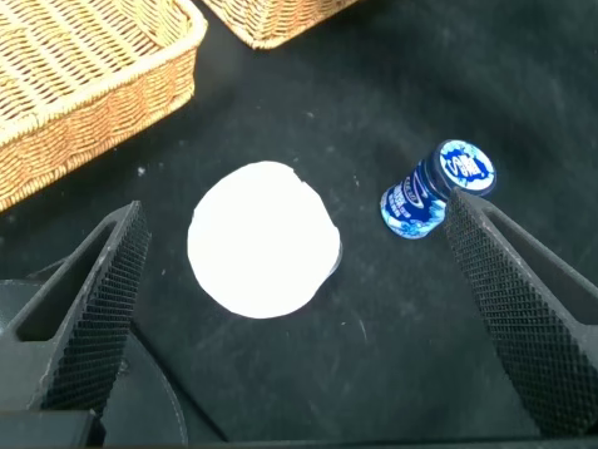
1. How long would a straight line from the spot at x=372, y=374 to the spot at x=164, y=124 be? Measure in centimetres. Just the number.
24.0
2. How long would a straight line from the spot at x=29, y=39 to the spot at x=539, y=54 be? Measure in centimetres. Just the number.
55.3
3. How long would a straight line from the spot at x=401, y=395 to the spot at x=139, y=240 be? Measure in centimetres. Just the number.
23.9
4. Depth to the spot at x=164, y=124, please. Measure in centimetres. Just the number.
30.9
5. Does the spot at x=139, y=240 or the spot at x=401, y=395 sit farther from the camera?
spot at x=401, y=395
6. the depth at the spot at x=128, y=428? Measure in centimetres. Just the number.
20.1
